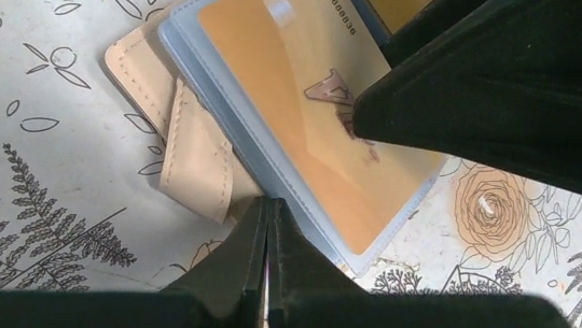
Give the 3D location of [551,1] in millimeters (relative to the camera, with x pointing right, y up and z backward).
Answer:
(57, 36, -101)

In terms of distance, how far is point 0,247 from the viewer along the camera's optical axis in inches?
4.96

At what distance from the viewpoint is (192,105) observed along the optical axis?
139mm

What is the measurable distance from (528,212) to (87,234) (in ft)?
0.57

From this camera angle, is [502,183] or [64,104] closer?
[64,104]

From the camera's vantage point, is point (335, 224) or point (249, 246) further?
point (335, 224)

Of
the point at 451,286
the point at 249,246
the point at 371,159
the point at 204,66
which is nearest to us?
the point at 249,246

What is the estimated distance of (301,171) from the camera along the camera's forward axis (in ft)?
0.46

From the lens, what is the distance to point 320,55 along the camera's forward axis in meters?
0.14

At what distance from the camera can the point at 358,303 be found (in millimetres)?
34

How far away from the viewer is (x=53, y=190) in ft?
0.43

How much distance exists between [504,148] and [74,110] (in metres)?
0.12

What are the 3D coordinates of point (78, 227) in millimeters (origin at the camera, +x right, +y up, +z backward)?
(-62, -19, -134)

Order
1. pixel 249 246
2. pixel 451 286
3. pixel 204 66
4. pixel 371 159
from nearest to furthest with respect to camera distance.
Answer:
pixel 249 246 → pixel 204 66 → pixel 371 159 → pixel 451 286

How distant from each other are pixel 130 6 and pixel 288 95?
0.187ft

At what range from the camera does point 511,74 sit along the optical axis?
115 mm

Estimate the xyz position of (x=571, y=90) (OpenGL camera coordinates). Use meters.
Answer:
(0.065, 0.017, -0.108)

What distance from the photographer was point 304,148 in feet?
0.46

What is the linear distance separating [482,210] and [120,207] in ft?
0.46

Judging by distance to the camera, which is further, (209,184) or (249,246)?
(209,184)

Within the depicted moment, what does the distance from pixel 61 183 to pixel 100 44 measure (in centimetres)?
4.3

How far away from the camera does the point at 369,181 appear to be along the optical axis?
14.9cm
